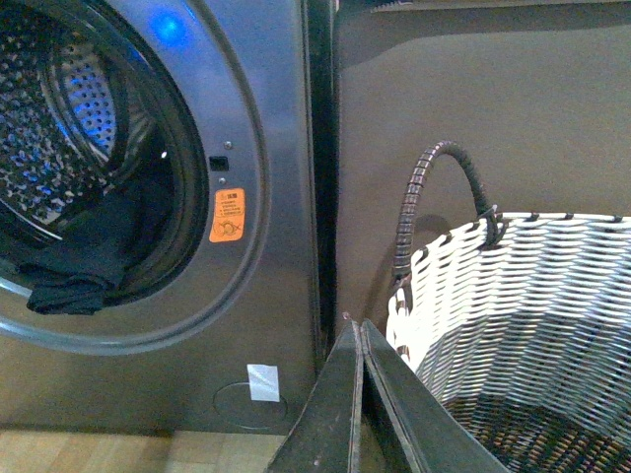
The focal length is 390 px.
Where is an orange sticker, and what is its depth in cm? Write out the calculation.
Pixel: (229, 222)
Endpoints: (214, 214), (243, 216)
Size in pixels = √((243 − 214)² + (216 − 214)²) = 29 px
Actual size ≈ 3.2 cm
Depth = focal length × actual size ÷ size in pixels = 390 × 3.2 ÷ 29 = 43.0 cm
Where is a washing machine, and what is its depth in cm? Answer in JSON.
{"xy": [178, 94], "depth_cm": 35.5}
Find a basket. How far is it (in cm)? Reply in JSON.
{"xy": [509, 320], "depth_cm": 44.4}
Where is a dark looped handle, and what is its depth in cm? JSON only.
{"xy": [401, 268], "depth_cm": 26.4}
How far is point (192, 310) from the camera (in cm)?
49.6
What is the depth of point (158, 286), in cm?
48.9
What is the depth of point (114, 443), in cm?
64.6
